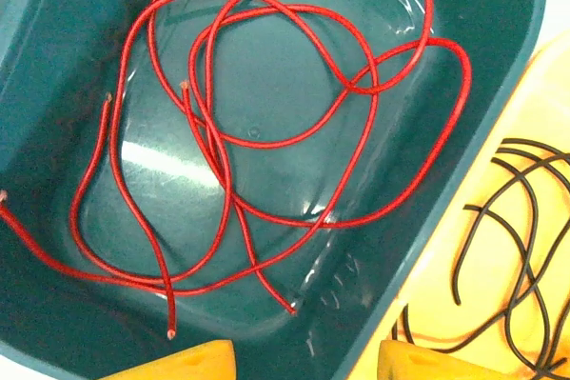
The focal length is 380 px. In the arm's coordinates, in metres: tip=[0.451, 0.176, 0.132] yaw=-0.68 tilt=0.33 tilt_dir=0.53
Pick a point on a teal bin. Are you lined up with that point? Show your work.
Teal bin: at (74, 331)
Going straight down, the gripper lands at: (281, 256)
Offset right in the image ~ -0.092 m
Offset up in the image ~ -0.023 m
Image right, in the arm's axes = (cos(yaw), sin(yaw)) = (cos(-0.68), sin(-0.68)) = (0.778, -0.629)
Image up, in the arm's axes = (-sin(yaw), cos(yaw)) = (0.629, 0.778)
Move = offset right * image right + offset up * image up = -0.092 * (0.778, -0.629) + (-0.023) * (0.629, 0.778) = (-0.086, 0.040) m
Goal = tip + move = (0.451, 0.176) + (-0.086, 0.040) = (0.365, 0.216) m
Distance to move = sqrt((-0.086)**2 + 0.040**2) = 0.095 m
Lined up (within 0.02 m)? 0.095 >= 0.02, so no
